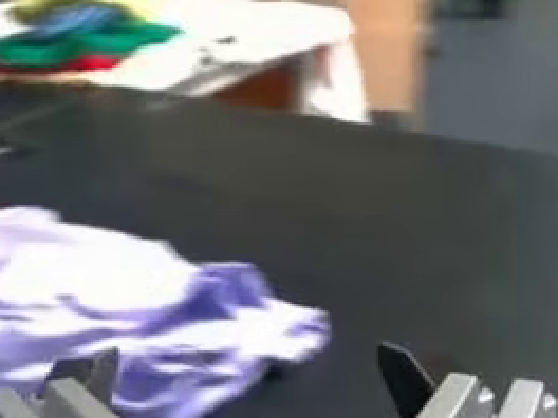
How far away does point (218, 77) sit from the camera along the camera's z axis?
110.2 centimetres

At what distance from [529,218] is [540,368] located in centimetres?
17.5

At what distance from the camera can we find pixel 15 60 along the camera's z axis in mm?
965

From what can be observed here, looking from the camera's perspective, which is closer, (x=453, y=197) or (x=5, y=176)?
(x=453, y=197)

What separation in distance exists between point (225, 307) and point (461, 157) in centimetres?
35.1

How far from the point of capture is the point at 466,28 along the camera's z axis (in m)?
4.601

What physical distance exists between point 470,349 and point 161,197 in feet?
0.987

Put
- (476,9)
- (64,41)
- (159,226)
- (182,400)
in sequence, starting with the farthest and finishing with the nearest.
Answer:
(476,9)
(64,41)
(159,226)
(182,400)

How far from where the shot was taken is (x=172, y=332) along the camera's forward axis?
36.1 centimetres

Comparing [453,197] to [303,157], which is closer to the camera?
[453,197]

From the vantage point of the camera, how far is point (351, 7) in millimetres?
2492

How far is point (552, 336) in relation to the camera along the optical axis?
0.411 meters

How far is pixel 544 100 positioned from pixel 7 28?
2.633m

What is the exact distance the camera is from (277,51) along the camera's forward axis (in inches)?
46.71

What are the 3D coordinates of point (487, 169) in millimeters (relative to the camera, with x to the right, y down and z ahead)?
(178, -34, 618)

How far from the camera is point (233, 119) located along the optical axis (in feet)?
2.537

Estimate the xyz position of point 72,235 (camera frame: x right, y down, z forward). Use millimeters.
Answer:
(-130, 16, 428)

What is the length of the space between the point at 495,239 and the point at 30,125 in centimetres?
54.0

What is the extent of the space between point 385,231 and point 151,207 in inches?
7.71

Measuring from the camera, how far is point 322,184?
607 millimetres

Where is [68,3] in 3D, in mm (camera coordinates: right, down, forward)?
(-312, -304, 996)

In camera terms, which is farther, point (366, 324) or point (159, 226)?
point (159, 226)

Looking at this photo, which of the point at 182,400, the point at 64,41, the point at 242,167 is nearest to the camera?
the point at 182,400
